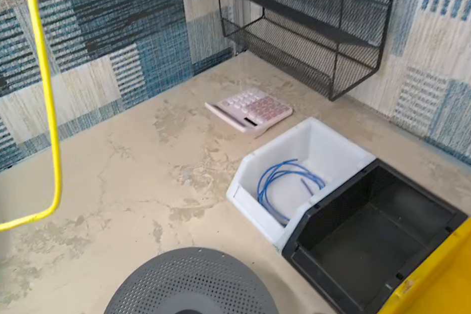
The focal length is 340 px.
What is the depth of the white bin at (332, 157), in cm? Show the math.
Physical span ≈ 18.8 cm
Edges: (247, 218), (336, 132)
Span in the image = √((336 − 247)² + (218 − 132)²) = 124 px
Distance from the camera = focal length × physical span / span in the image = 340 × 18.8 / 124 = 51.5 cm
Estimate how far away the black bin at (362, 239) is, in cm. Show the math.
Physical span ≈ 18.4 cm
Edges: (317, 290), (415, 183)
Span in the image = √((415 − 317)² + (290 − 183)²) = 145 px
Distance from the camera = focal length × physical span / span in the image = 340 × 18.4 / 145 = 43.1 cm
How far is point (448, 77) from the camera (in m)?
0.549
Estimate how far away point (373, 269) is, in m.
0.446
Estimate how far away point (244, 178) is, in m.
0.520
